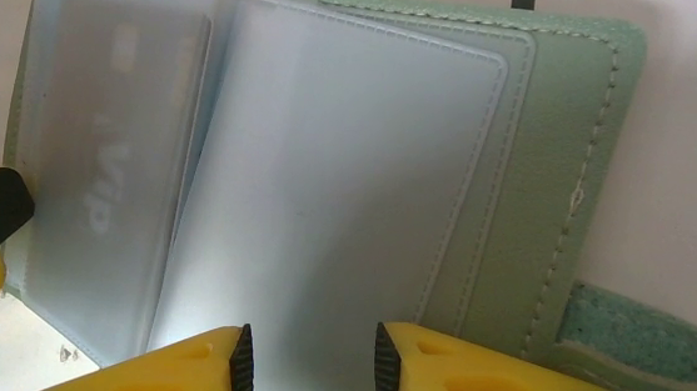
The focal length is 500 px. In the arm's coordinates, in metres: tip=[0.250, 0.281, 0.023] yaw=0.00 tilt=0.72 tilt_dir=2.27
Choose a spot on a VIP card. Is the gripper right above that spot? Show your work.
VIP card: pixel (123, 139)
Where the gripper would land: (324, 345)
Error right in the image ≈ -0.053 m
Error up in the image ≈ 0.045 m
Image right, in the arm's axes = (cos(yaw), sin(yaw)) = (cos(0.00), sin(0.00)) = (1.000, 0.000)
Image up, in the arm's axes = (-sin(yaw), cos(yaw)) = (0.000, 1.000)
Move = error right × image right + error up × image up = -0.053 × (1.000, 0.000) + 0.045 × (0.000, 1.000) = (-0.053, 0.045) m
Goal = tip + move = (0.250, 0.281) + (-0.053, 0.045) = (0.197, 0.326) m
Distance to move = √((-0.053)² + 0.045²) = 0.070 m
Lined up (within 0.02 m)? 0.070 ≥ 0.02, so no
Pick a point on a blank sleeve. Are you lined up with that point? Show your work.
Blank sleeve: pixel (342, 201)
Where the gripper would land: (324, 345)
Error right in the image ≈ 0.005 m
Error up in the image ≈ 0.029 m
Image right, in the arm's axes = (cos(yaw), sin(yaw)) = (cos(0.00), sin(0.00)) = (1.000, 0.000)
Image up, in the arm's axes = (-sin(yaw), cos(yaw)) = (0.000, 1.000)
Move = error right × image right + error up × image up = 0.005 × (1.000, 0.000) + 0.029 × (0.000, 1.000) = (0.005, 0.029) m
Goal = tip + move = (0.250, 0.281) + (0.005, 0.029) = (0.255, 0.310) m
Distance to move = √(0.005² + 0.029²) = 0.029 m
Lined up (within 0.02 m)? 0.029 ≥ 0.02, so no
